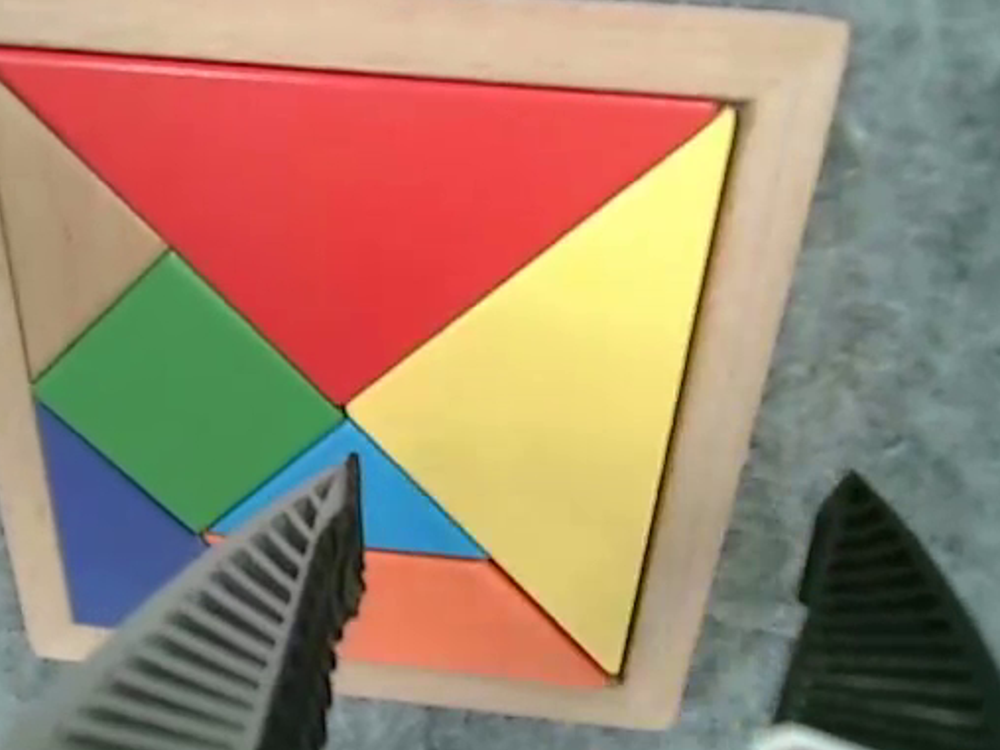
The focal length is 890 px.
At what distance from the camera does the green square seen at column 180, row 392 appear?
Its depth is about 14 cm.

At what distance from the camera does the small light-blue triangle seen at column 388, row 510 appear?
Its depth is about 15 cm.

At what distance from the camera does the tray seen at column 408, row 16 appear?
Its depth is about 11 cm.

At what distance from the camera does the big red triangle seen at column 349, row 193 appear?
Its depth is about 12 cm.

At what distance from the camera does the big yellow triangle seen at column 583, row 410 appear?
Its depth is about 14 cm.

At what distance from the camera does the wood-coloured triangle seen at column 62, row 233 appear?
Its depth is about 13 cm.

